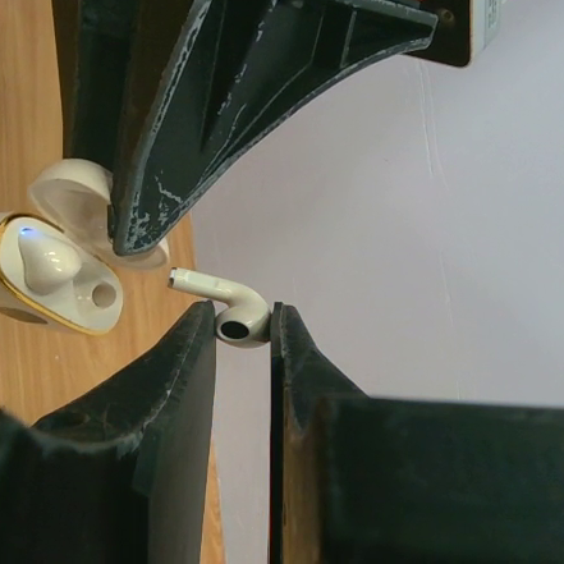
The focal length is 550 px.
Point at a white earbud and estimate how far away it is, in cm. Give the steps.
Position in the image: (49, 256)
Opposite edges: (21, 255), (73, 276)
Apparent span = √((73 − 21)² + (276 − 255)²) = 56 px
Real span ≈ 1.4 cm
Depth = focal length × real span ÷ apparent span = 550 × 1.4 ÷ 56 = 13.8 cm
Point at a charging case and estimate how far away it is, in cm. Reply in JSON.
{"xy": [79, 307], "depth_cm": 16.1}
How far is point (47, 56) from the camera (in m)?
0.389
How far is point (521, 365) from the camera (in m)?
0.445
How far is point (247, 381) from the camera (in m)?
0.537
